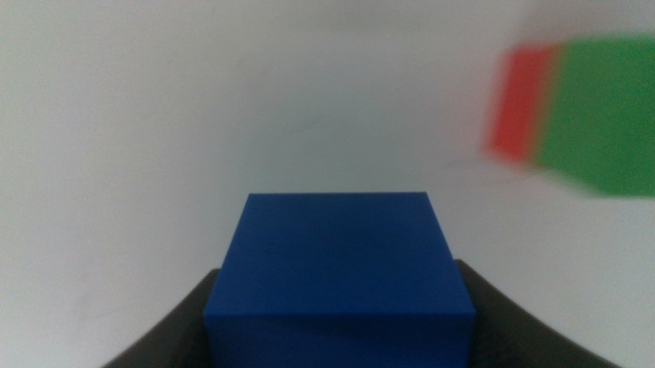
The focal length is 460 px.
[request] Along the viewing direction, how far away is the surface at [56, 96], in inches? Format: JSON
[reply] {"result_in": 9.3}
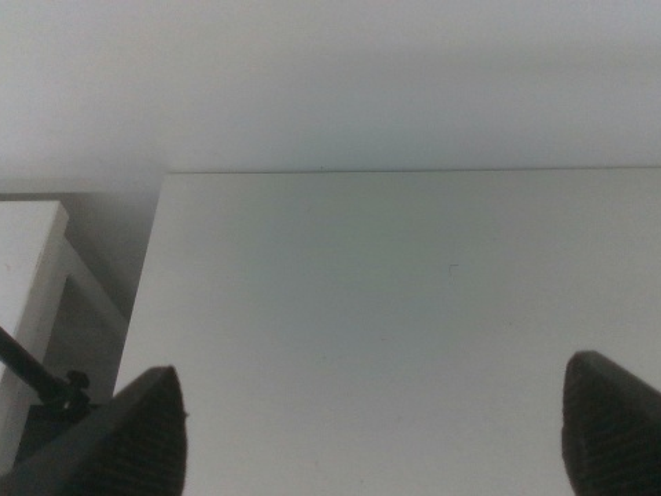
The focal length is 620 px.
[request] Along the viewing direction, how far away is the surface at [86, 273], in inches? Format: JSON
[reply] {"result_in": 28.5}
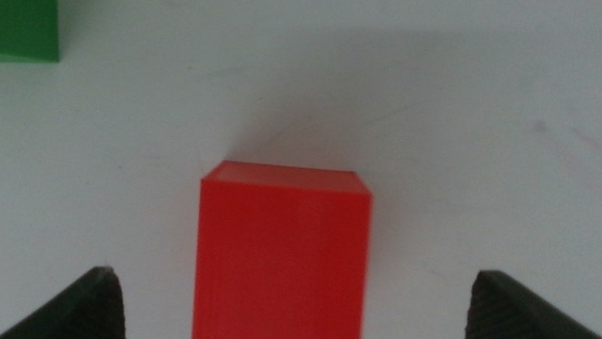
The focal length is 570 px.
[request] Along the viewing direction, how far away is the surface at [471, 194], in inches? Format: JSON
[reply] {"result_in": 8.4}
